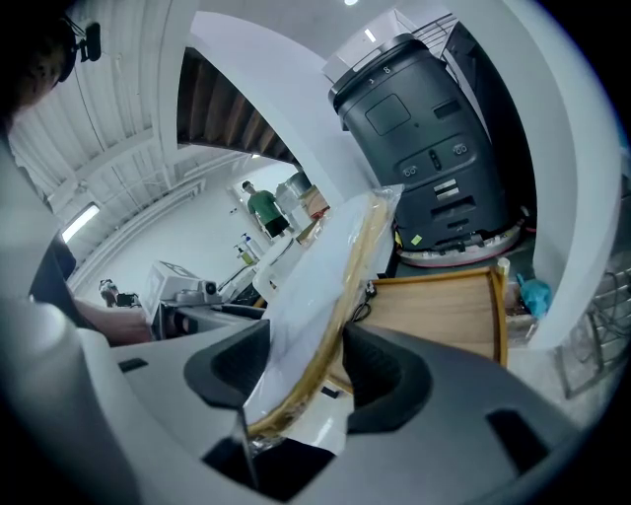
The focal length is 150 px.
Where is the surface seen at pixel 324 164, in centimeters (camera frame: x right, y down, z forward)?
(7.7, -41.9, 64.8)

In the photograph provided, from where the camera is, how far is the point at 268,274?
1.206 feet

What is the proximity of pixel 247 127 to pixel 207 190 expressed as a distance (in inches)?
72.42

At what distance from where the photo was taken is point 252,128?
1647 mm

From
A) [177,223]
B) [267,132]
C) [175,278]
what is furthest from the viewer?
[177,223]

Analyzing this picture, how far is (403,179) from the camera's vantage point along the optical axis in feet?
1.828

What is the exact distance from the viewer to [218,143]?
5.554ft

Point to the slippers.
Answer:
(330, 281)

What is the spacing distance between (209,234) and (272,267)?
3.083 m

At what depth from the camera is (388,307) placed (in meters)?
0.329

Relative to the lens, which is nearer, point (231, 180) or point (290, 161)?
point (290, 161)

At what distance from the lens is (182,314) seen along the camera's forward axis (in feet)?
0.415

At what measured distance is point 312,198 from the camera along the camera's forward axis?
1388 millimetres

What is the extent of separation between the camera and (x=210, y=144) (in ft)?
5.314

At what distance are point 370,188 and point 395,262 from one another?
514mm

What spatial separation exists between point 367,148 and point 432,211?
42.0cm

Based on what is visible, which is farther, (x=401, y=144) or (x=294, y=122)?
(x=294, y=122)

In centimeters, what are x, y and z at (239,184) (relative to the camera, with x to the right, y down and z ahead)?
(-167.4, -162.2, 323.3)
